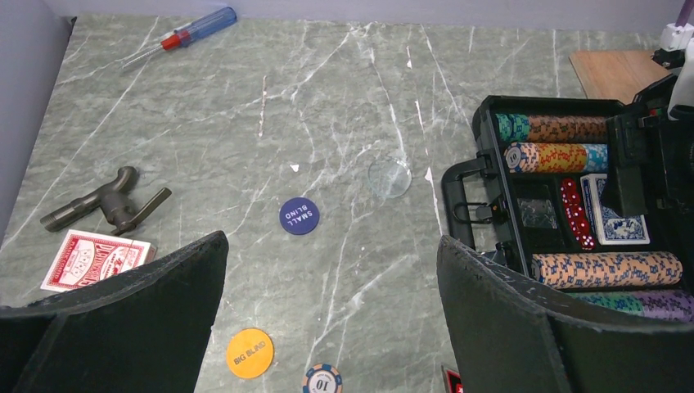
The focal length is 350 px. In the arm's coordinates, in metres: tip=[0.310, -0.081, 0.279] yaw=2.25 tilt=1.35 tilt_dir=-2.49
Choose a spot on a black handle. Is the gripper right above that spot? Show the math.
Black handle: at (462, 205)
Going straight down, the gripper lands at: (312, 322)
Error right in the picture ≈ 0.177 m
Error up in the picture ≈ 0.137 m
Picture right, in the arm's axes = (cos(yaw), sin(yaw)) = (cos(2.25), sin(2.25)) = (-0.628, 0.778)
Picture up, in the arm's axes = (-sin(yaw), cos(yaw)) = (-0.778, -0.628)
Move = error right × picture right + error up × picture up = 0.177 × (-0.628, 0.778) + 0.137 × (-0.778, -0.628) = (-0.218, 0.052) m
Target = tip + move = (0.310, -0.081) + (-0.218, 0.052) = (0.092, -0.029) m
Length of the move = √((-0.218)² + 0.052²) = 0.224 m
Lined up (within 0.02 m)? 0.224 ≥ 0.02, so no
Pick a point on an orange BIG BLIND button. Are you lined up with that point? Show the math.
Orange BIG BLIND button: at (249, 352)
Going straight down, the gripper lands at: (312, 322)
Error right in the picture ≈ -0.064 m
Error up in the picture ≈ -0.032 m
Picture right, in the arm's axes = (cos(yaw), sin(yaw)) = (cos(2.25), sin(2.25)) = (-0.628, 0.778)
Picture up, in the arm's axes = (-sin(yaw), cos(yaw)) = (-0.778, -0.628)
Move = error right × picture right + error up × picture up = -0.064 × (-0.628, 0.778) + (-0.032) × (-0.778, -0.628) = (0.065, -0.030) m
Target = tip + move = (0.310, -0.081) + (0.065, -0.030) = (0.375, -0.111) m
Length of the move = √(0.065² + (-0.030)²) = 0.072 m
Lined up (within 0.02 m)? 0.072 ≥ 0.02, so no
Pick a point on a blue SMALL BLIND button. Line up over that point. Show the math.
Blue SMALL BLIND button: at (299, 216)
Going straight down, the gripper lands at: (312, 322)
Error right in the picture ≈ -0.021 m
Error up in the picture ≈ 0.121 m
Picture right, in the arm's axes = (cos(yaw), sin(yaw)) = (cos(2.25), sin(2.25)) = (-0.628, 0.778)
Picture up, in the arm's axes = (-sin(yaw), cos(yaw)) = (-0.778, -0.628)
Move = error right × picture right + error up × picture up = -0.021 × (-0.628, 0.778) + 0.121 × (-0.778, -0.628) = (-0.081, -0.092) m
Target = tip + move = (0.310, -0.081) + (-0.081, -0.092) = (0.229, -0.173) m
Length of the move = √((-0.081)² + (-0.092)²) = 0.123 m
Lined up before moving (within 0.02 m)? 0.123 ≥ 0.02, so no
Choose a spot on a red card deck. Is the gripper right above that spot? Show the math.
Red card deck: at (93, 260)
Going straight down, the gripper lands at: (312, 322)
Error right in the picture ≈ -0.235 m
Error up in the picture ≈ 0.054 m
Picture right, in the arm's axes = (cos(yaw), sin(yaw)) = (cos(2.25), sin(2.25)) = (-0.628, 0.778)
Picture up, in the arm's axes = (-sin(yaw), cos(yaw)) = (-0.778, -0.628)
Move = error right × picture right + error up × picture up = -0.235 × (-0.628, 0.778) + 0.054 × (-0.778, -0.628) = (0.106, -0.217) m
Target = tip + move = (0.310, -0.081) + (0.106, -0.217) = (0.416, -0.298) m
Length of the move = √(0.106² + (-0.217)²) = 0.242 m
Lined up (within 0.02 m)? 0.242 ≥ 0.02, so no
